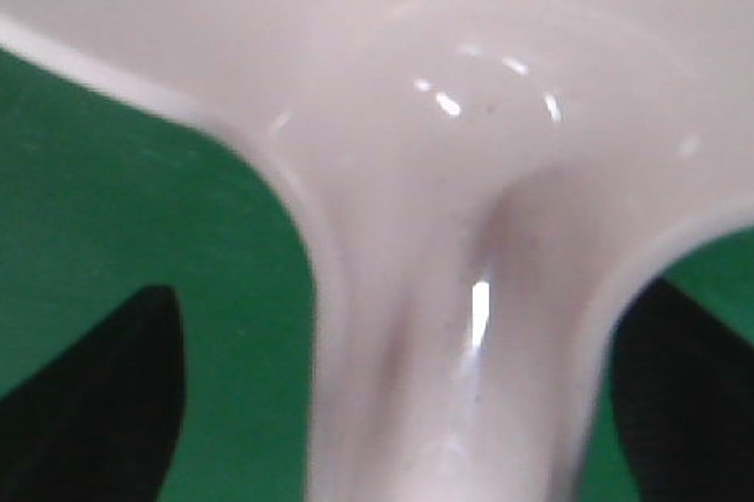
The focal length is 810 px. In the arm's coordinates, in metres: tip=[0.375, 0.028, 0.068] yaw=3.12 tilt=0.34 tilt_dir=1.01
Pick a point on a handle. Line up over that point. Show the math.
Handle: pixel (450, 399)
Spot straight below the gripper: (400, 334)
Error right in the image ≈ 0.008 m
Error up in the image ≈ 0.001 m
Image right, in the arm's axes = (cos(yaw), sin(yaw)) = (cos(3.12), sin(3.12)) = (-1.000, 0.022)
Image up, in the arm's axes = (-sin(yaw), cos(yaw)) = (-0.022, -1.000)
Move = error right · image right + error up · image up = 0.008 · (-1.000, 0.022) + 0.001 · (-0.022, -1.000) = (-0.008, -0.001) m
Target = tip + move = (0.375, 0.028) + (-0.008, -0.001) = (0.367, 0.027) m
Length of the move = √((-0.008)² + (-0.001)²) = 0.008 m
Lined up before moving (within 0.02 m)? 0.008 < 0.02, so yes
